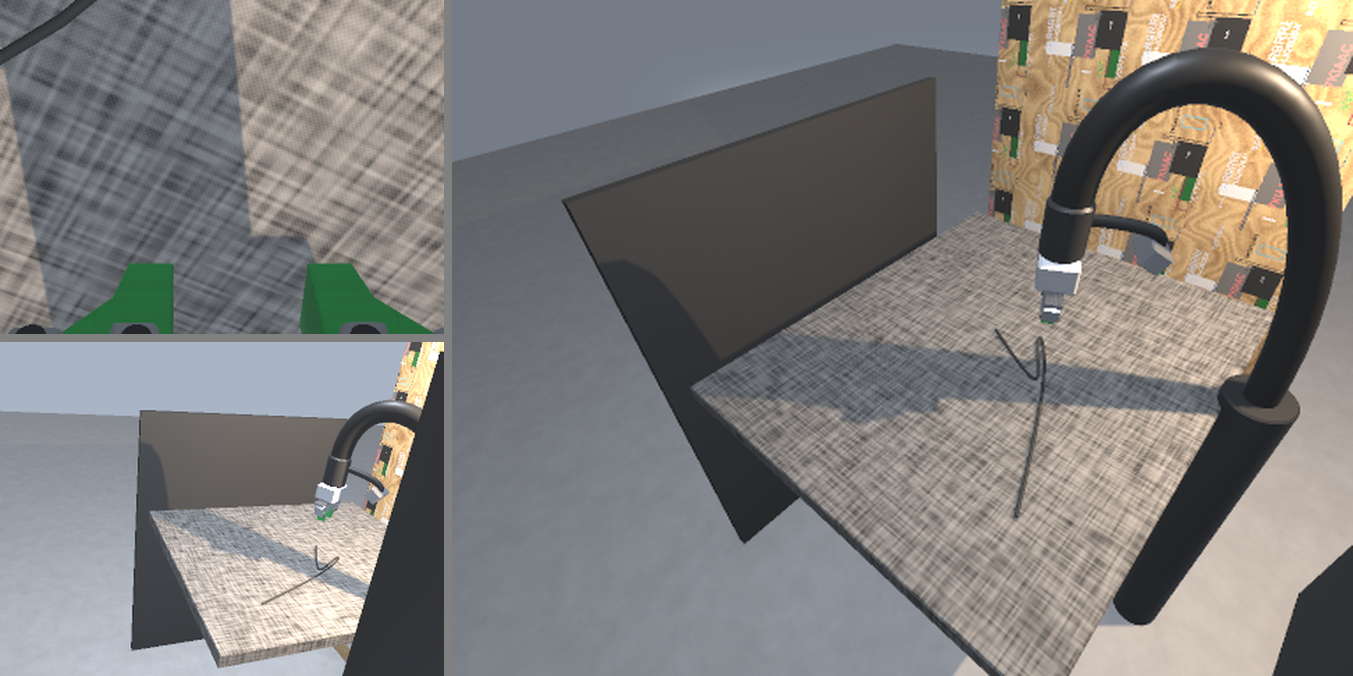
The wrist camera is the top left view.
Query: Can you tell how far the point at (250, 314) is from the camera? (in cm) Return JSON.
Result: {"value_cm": 34.9}
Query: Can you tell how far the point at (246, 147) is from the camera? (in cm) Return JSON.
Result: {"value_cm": 28.4}
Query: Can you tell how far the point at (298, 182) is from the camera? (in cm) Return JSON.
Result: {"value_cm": 29.8}
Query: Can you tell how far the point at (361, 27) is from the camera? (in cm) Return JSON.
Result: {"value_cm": 25.3}
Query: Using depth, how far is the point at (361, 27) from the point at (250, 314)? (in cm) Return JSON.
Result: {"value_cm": 16.8}
